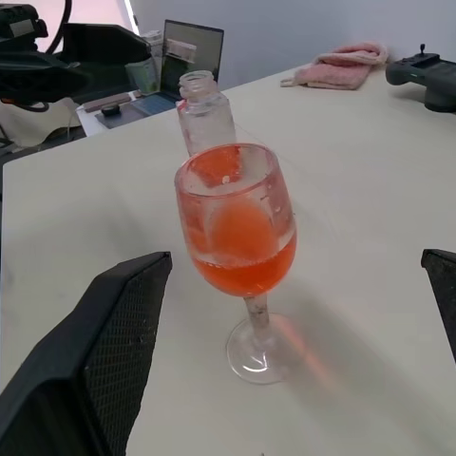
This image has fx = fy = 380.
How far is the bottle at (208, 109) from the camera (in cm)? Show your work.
Physical span ≈ 6.0 cm
Opposite edges: (179, 116), (229, 105)
Apparent span = √((229 − 179)² + (116 − 105)²) = 51 px
Distance = focal length × physical span / apparent span = 380 × 6.0 / 51 = 44.7 cm
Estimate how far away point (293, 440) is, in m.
0.252
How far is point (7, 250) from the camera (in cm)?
46.0
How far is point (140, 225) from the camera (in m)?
0.469
